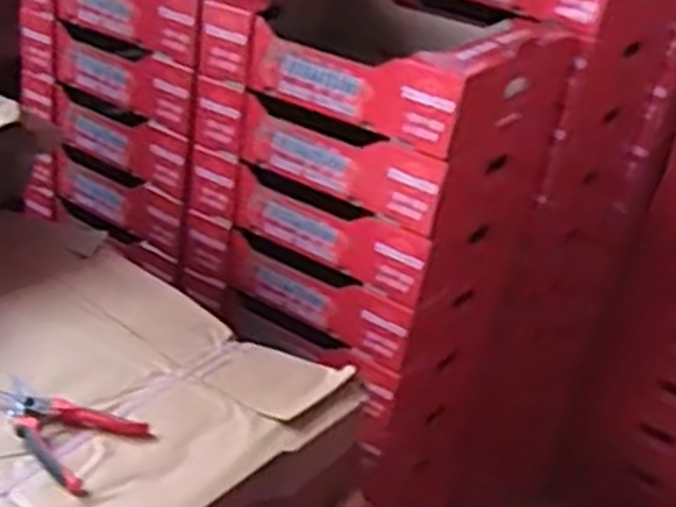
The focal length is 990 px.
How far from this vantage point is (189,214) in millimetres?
1490

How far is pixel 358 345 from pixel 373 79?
35.9cm

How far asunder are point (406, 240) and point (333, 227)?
0.453 feet

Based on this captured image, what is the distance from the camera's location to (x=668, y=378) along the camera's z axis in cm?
189.1

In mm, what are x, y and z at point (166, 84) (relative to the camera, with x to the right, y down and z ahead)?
(-251, -243, 1443)

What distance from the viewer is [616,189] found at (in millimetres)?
1743

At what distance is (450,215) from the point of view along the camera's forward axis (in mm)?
1297

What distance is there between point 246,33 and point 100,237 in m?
0.334

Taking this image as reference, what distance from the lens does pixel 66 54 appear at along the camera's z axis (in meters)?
1.607

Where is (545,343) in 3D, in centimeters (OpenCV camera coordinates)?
(36.5, 16.7, 185.0)

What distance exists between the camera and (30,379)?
101.2cm

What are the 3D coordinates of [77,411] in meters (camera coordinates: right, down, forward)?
(-0.266, 0.161, 0.979)

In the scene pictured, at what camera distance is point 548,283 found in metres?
1.758

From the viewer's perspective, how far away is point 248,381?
3.696ft

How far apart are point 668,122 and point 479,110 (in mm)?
638

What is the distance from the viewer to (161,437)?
98.7 centimetres

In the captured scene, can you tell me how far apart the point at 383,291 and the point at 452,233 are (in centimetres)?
11.6
